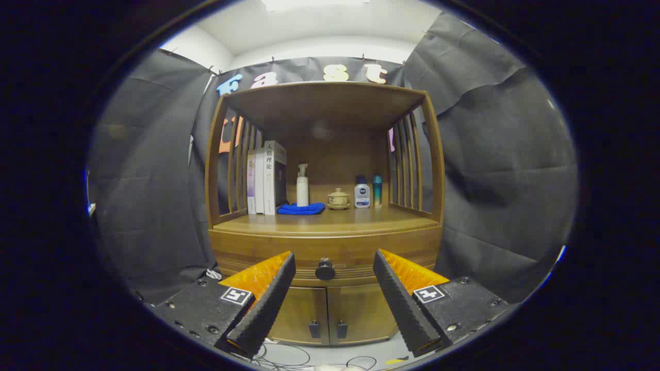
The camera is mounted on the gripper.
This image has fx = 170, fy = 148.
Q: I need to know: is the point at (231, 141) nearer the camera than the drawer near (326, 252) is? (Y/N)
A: N
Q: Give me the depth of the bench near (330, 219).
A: 446mm
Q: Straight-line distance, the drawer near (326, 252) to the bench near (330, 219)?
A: 151mm
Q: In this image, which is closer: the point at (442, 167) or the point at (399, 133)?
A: The point at (442, 167)
